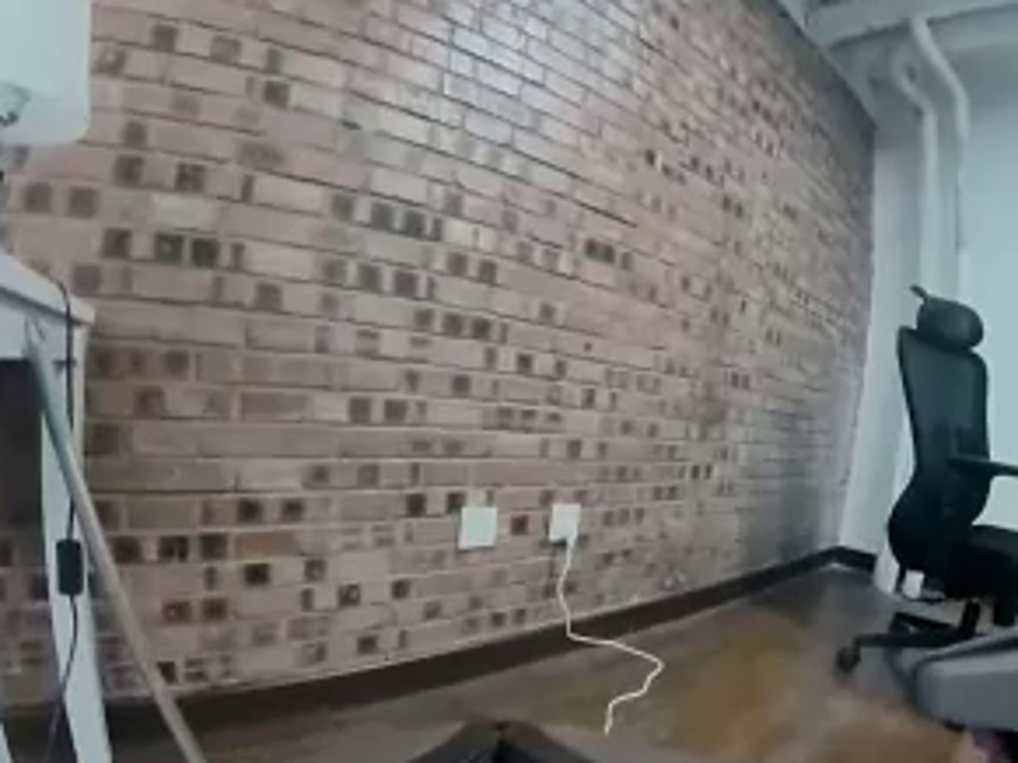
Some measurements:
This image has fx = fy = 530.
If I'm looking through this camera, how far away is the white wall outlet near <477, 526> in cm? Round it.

About 114 cm.

